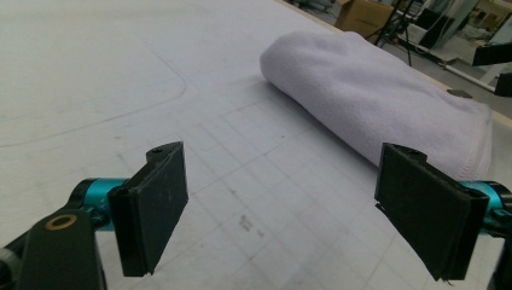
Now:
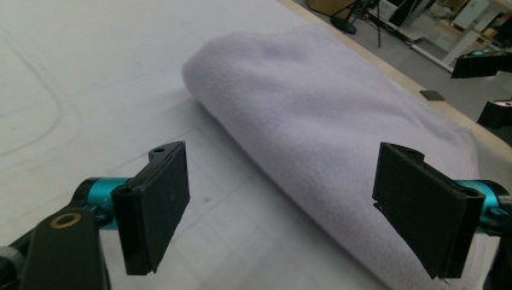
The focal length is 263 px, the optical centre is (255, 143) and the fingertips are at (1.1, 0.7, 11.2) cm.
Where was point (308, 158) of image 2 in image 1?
[352, 105]
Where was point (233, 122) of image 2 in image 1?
[298, 86]
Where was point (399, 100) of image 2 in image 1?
[422, 83]
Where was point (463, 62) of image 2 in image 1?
[481, 51]
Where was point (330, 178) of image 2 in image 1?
[369, 118]
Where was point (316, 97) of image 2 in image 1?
[356, 71]
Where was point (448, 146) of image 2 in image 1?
[465, 114]
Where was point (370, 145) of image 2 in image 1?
[397, 106]
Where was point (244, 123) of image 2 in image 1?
[306, 85]
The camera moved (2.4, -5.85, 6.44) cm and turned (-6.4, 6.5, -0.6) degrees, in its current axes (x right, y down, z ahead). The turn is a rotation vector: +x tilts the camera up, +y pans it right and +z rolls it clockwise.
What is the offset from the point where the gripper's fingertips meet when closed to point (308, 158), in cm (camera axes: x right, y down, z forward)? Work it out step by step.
In image 1: (352, 105)
Lens distortion: small
Corrected for the turn = (352, 105) rotated by (6.4, -6.5, 0.6) degrees = (322, 77)
Parallax in y = 77 - 158 = -81 px
Pixels from centre = 77 - 143 = -66 px
Depth = (focal length * move down - pixels from centre * move ahead) / parallax = (263 * (-5.85) - (-66) * 6.44) / (-81) = (-1538.55 - (-425.04)) / (-81) = -1113.51 / (-81) = 13.7 cm
Right of the camera = (x - centre x) * depth / focal length = (308 - 255) * 13.7 / 263 = 2.8 cm
Down from the camera = (y - centre y) * depth / focal length = (158 - 143) * 13.7 / 263 = 0.8 cm
Offset = (right, down, depth) - fingertips = (2.8, 0.8, 13.7) - (1.1, 0.7, 11.2) = (1.7, 0.1, 2.5) cm
Between the fingers? no
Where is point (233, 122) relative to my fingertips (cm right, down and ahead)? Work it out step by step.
In image 1: (298, 86)
Lens distortion: small
Corrected for the turn = (298, 86) rotated by (6.4, -6.5, 0.6) degrees = (269, 56)
Parallax in y = 56 - 122 = -66 px
Pixels from centre = 56 - 143 = -87 px
Depth = (focal length * move down - pixels from centre * move ahead) / parallax = (263 * (-5.85) - (-87) * 6.44) / (-66) = (-1538.55 - (-560.28)) / (-66) = -978.27 / (-66) = 14.8 cm
Right of the camera = (x - centre x) * depth / focal length = (233 - 255) * 14.8 / 263 = -1.2 cm
Down from the camera = (y - centre y) * depth / focal length = (122 - 143) * 14.8 / 263 = -1.2 cm
Offset = (right, down, depth) - fingertips = (-1.2, -1.2, 14.8) - (1.1, 0.7, 11.2) = (-2.3, -1.9, 3.6) cm
Between the fingers? no
